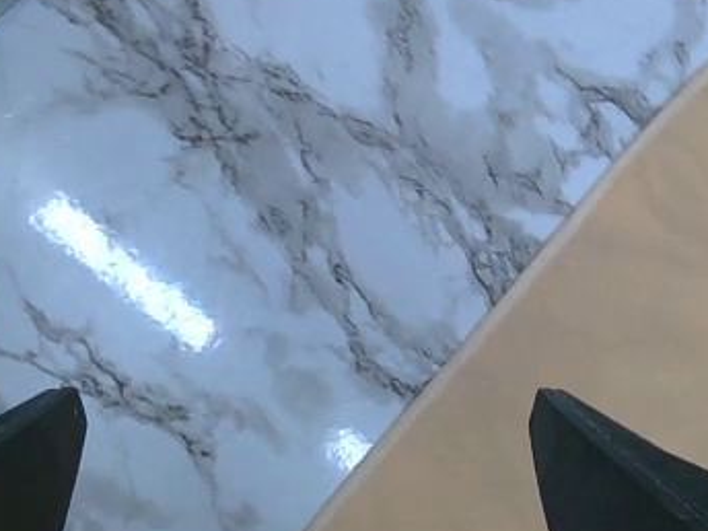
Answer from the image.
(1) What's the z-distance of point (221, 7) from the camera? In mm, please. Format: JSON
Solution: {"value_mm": 370}
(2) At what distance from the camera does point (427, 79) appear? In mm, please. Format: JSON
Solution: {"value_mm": 398}
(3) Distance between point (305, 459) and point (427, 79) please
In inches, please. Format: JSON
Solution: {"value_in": 7.5}
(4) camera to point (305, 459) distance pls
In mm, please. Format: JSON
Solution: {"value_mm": 361}
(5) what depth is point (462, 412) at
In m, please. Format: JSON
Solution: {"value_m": 0.387}
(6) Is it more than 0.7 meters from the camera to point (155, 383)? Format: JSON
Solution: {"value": false}
